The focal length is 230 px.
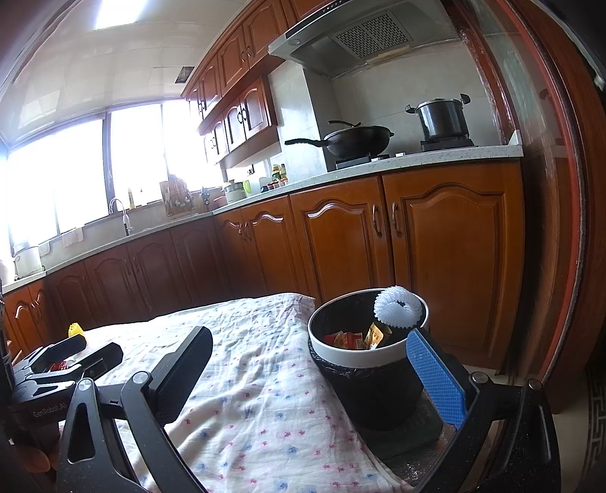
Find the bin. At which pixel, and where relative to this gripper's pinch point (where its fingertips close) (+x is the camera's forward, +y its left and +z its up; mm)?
(367, 357), offset (138, -73, -84)

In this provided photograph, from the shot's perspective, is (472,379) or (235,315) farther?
(235,315)

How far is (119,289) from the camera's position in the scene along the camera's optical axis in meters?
1.158

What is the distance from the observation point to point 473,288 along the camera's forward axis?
570 millimetres

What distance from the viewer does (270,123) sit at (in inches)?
50.23

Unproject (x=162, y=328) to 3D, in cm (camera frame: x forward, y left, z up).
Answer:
(49.1, 36.8, -17.2)

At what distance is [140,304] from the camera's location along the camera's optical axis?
4.130ft

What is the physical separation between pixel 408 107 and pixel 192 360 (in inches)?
39.77

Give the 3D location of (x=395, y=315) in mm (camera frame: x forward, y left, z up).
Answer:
(348, -139, -87)

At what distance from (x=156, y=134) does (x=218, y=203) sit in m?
1.073

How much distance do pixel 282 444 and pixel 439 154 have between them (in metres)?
0.672

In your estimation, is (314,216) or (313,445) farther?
(314,216)

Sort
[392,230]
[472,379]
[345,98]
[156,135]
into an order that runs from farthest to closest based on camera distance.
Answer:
[156,135] > [345,98] > [392,230] > [472,379]

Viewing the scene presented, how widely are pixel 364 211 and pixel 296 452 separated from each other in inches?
28.14

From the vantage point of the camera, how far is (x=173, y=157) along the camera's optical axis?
1.910m

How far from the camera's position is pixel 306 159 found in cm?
123.1

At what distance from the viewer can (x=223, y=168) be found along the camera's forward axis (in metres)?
2.223

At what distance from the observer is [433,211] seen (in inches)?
23.56
